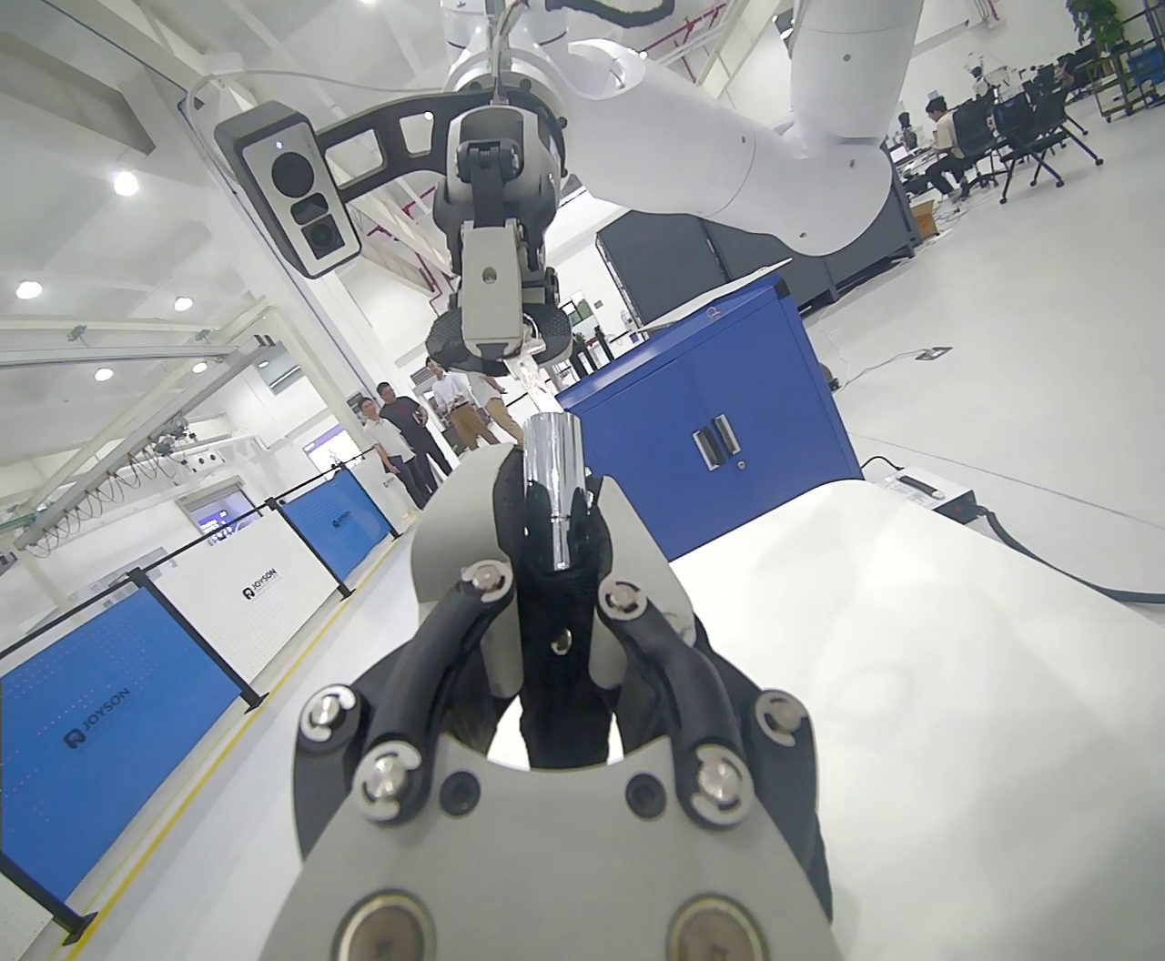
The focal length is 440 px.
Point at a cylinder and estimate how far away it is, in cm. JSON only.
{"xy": [556, 475], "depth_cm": 12.1}
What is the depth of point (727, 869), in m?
0.05
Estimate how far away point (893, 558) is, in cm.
40.0
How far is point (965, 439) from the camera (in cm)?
148.4
